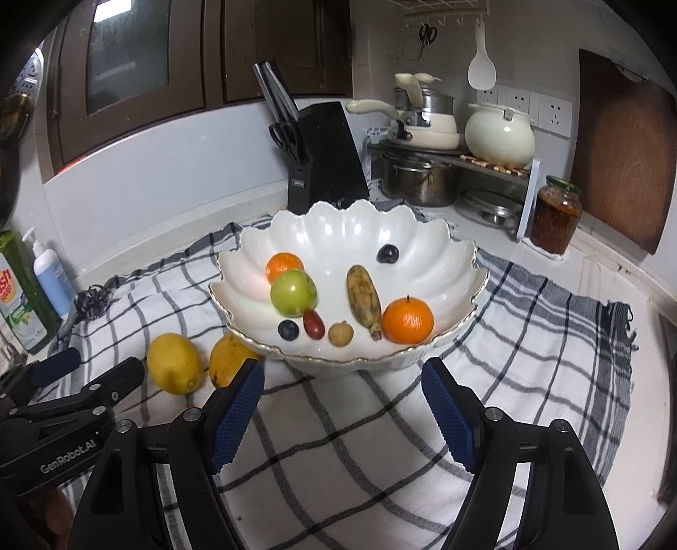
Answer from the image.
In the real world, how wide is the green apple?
4.6 cm
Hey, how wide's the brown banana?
2.9 cm
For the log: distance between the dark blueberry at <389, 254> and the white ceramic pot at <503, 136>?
35.1 cm
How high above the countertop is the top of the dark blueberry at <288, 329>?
2.4 cm
